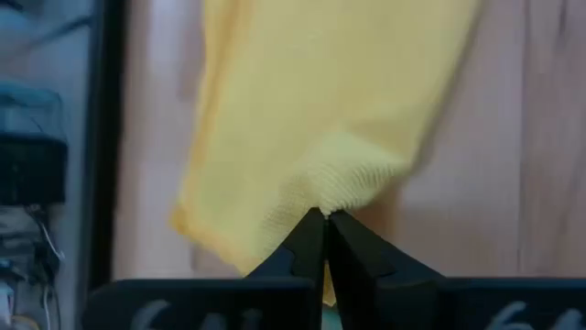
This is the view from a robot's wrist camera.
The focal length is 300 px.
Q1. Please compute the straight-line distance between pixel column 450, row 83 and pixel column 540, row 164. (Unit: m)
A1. Approximately 0.044 m.

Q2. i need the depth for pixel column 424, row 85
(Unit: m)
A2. I'd estimate 0.122 m.

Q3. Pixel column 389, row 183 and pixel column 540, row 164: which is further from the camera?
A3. My answer is pixel column 389, row 183.

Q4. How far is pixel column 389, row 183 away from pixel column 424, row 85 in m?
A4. I'd say 0.043 m.

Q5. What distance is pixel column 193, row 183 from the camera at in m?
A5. About 0.188 m from the camera.

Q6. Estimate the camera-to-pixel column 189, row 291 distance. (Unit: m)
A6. Around 0.035 m.

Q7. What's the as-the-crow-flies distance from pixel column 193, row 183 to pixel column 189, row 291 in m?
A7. approx 0.162 m

